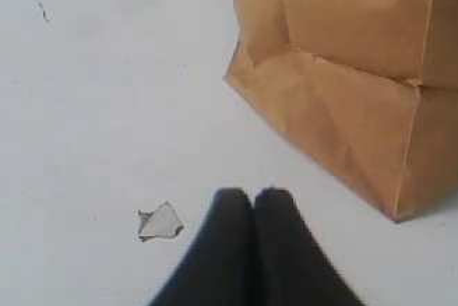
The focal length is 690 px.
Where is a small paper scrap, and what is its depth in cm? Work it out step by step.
Location: (158, 222)
Endpoints: (139, 223), (179, 218)
Size in pixels = √((179 - 139)² + (223 - 218)²) = 40 px
True size ≈ 1.8 cm
Distance from the camera = focal length · true size / size in pixels = 690 · 1.8 / 40 = 31.1 cm
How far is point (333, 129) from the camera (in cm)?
32.7
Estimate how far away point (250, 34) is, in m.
0.34
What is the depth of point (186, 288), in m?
0.08
